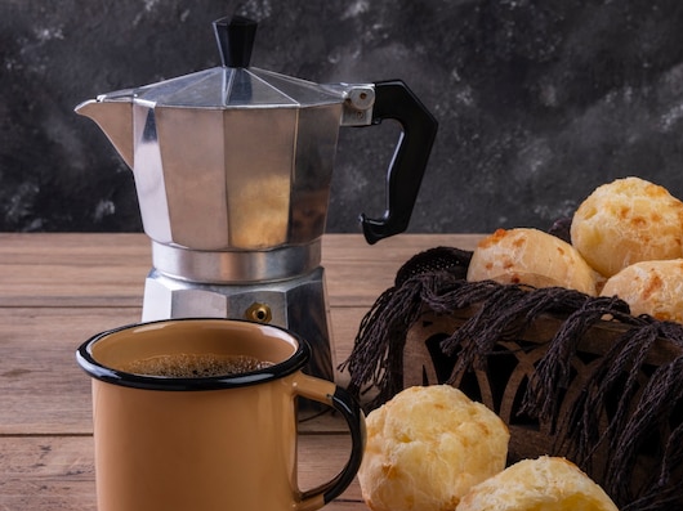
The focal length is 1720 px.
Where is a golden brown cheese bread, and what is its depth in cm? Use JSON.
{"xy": [429, 453], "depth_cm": 59.6}
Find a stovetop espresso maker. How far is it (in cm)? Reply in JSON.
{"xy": [251, 184], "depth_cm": 69.8}
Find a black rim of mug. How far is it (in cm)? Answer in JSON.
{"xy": [190, 382], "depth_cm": 55.4}
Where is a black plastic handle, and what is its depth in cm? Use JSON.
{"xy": [402, 157], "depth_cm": 74.3}
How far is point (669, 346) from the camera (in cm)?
60.1
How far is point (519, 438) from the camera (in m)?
0.65
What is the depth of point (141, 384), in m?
0.56
